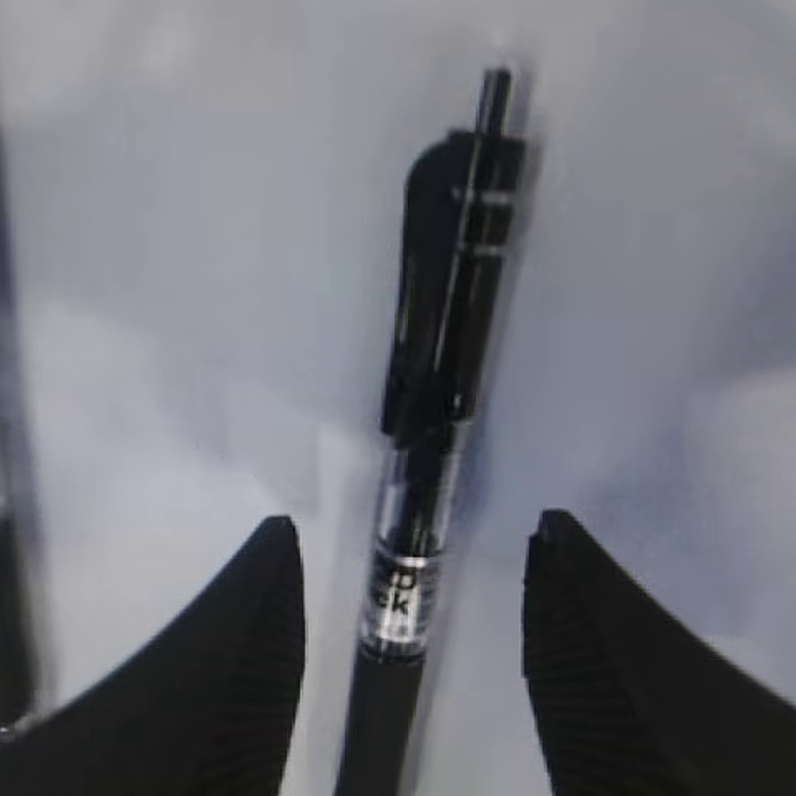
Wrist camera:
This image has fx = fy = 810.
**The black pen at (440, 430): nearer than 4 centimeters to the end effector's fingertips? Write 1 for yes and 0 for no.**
1

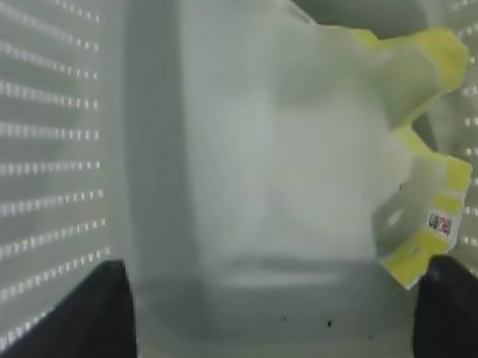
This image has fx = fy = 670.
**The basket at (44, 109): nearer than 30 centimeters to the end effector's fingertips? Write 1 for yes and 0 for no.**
1

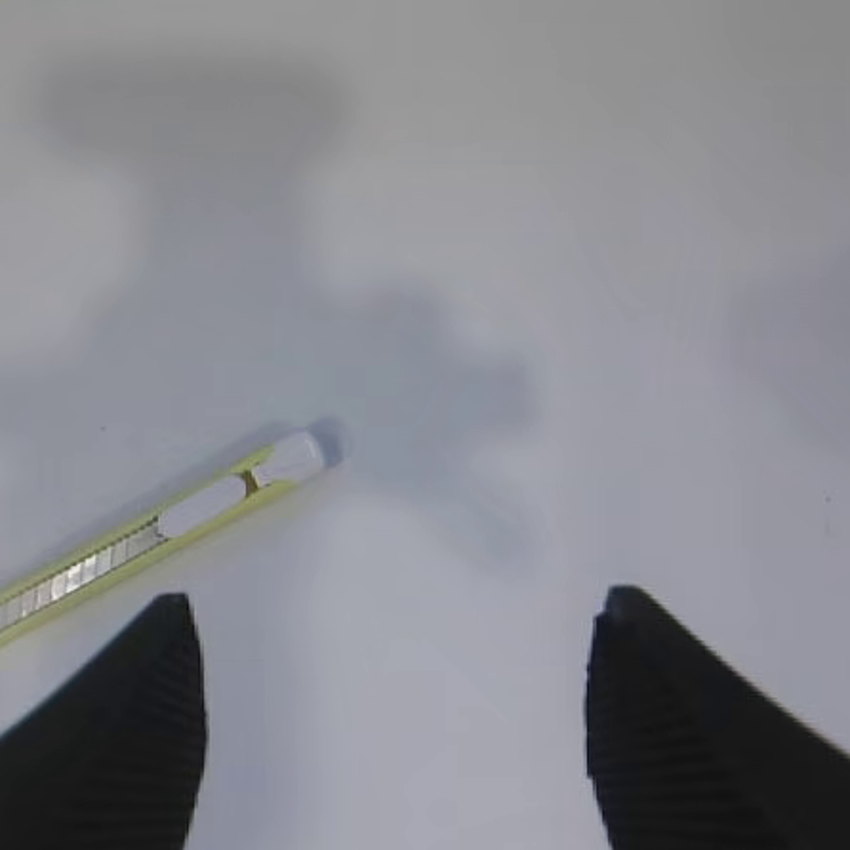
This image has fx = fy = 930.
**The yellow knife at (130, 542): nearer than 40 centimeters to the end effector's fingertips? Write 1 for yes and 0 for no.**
1

